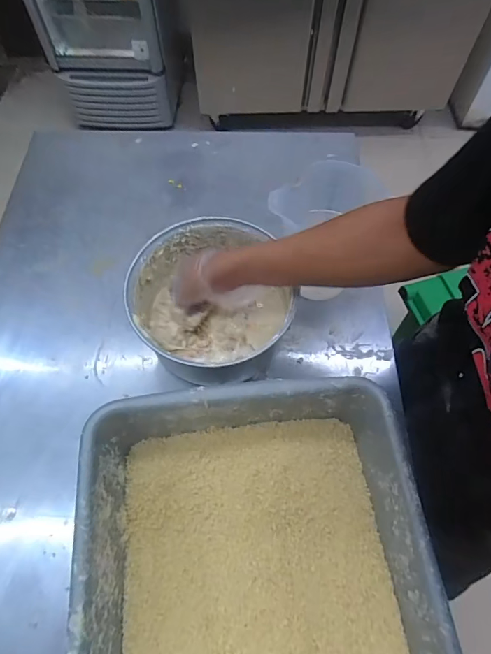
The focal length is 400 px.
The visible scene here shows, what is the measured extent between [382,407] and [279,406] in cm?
11.5

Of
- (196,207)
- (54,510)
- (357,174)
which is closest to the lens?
(54,510)

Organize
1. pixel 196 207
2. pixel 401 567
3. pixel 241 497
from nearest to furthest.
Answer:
pixel 401 567, pixel 241 497, pixel 196 207

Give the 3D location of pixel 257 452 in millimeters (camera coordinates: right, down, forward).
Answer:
(14, 154, 486)

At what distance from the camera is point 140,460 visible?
492 mm

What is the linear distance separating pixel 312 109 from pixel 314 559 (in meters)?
2.084

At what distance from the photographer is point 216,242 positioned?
24.46 inches

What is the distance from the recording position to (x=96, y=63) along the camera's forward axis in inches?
76.32

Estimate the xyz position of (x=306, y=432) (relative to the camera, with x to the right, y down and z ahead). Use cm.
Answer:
(7.7, 13.4, 50.0)

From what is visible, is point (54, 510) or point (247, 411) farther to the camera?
point (54, 510)

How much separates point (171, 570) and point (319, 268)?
381 mm

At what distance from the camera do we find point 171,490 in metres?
0.481

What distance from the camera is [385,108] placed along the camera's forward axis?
203.0 cm

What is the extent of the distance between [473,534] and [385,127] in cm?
219.2

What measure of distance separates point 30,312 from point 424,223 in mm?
614

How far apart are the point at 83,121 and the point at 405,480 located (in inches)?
95.03

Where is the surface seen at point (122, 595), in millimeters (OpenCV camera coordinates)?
(-132, 289, 425)

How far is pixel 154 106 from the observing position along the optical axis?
2076 mm

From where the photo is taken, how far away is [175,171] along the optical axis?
0.816 m

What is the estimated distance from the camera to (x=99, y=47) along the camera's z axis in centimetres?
194.6

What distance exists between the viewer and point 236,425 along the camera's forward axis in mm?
498

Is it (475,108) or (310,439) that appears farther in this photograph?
(475,108)

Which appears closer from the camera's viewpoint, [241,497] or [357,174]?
[241,497]
